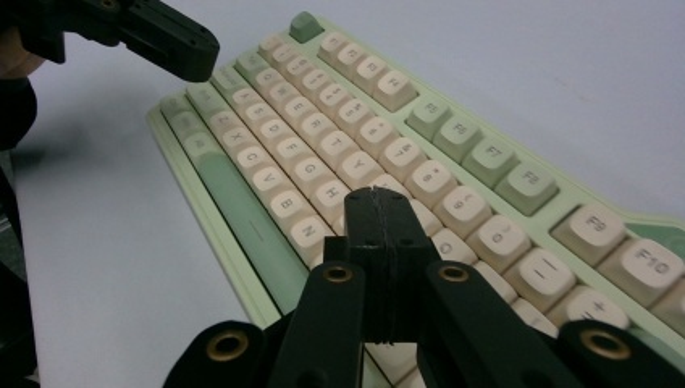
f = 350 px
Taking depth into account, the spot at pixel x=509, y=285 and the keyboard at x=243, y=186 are 12.5 cm apart.
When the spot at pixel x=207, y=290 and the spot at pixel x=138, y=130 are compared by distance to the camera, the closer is the spot at pixel x=207, y=290.
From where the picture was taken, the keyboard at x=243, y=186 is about 17.3 cm away.
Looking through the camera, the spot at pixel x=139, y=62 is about 31.2 cm away.
